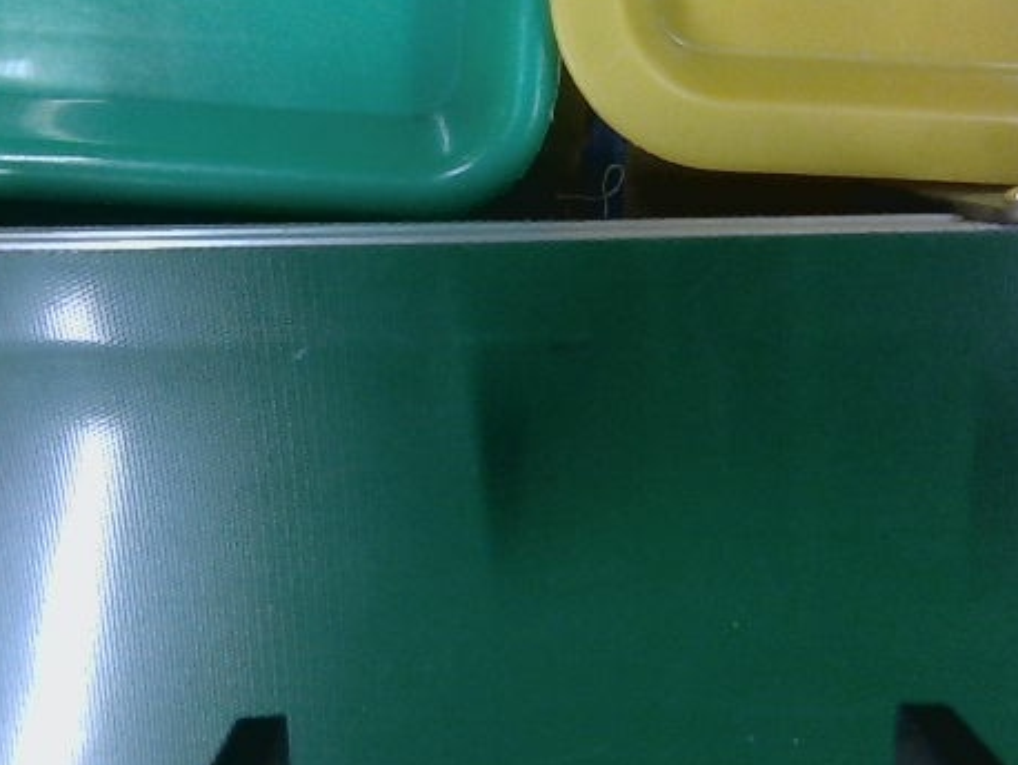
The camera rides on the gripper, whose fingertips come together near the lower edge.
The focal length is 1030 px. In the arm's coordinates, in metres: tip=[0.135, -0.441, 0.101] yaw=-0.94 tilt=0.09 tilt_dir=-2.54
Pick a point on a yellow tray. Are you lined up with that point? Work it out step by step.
Yellow tray: at (832, 3)
Where the gripper would land: (571, 621)
Error right in the picture ≈ 0.064 m
Error up in the picture ≈ 0.120 m
Picture right, in the arm's axes = (cos(yaw), sin(yaw)) = (cos(-0.94), sin(-0.94)) = (0.590, -0.808)
Picture up, in the arm's axes = (-sin(yaw), cos(yaw)) = (0.808, 0.590)
Move = error right * picture right + error up * picture up = 0.064 * (0.590, -0.808) + 0.120 * (0.808, 0.590) = (0.135, 0.019) m
Target = tip + move = (0.135, -0.441) + (0.135, 0.019) = (0.270, -0.422) m
Distance to move = sqrt(0.135^2 + 0.019^2) = 0.136 m
Lined up (within 0.02 m)? 0.136 >= 0.02, so no
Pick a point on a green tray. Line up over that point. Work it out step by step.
Green tray: at (241, 18)
Where the gripper would land: (571, 621)
Error right in the picture ≈ -0.070 m
Error up in the picture ≈ 0.120 m
Picture right, in the arm's axes = (cos(yaw), sin(yaw)) = (cos(-0.94), sin(-0.94)) = (0.590, -0.808)
Picture up, in the arm's axes = (-sin(yaw), cos(yaw)) = (0.808, 0.590)
Move = error right * picture right + error up * picture up = -0.070 * (0.590, -0.808) + 0.120 * (0.808, 0.590) = (0.056, 0.127) m
Target = tip + move = (0.135, -0.441) + (0.056, 0.127) = (0.191, -0.314) m
Distance to move = sqrt(0.056^2 + 0.127^2) = 0.139 m
Lined up already (within 0.02 m)? 0.139 >= 0.02, so no
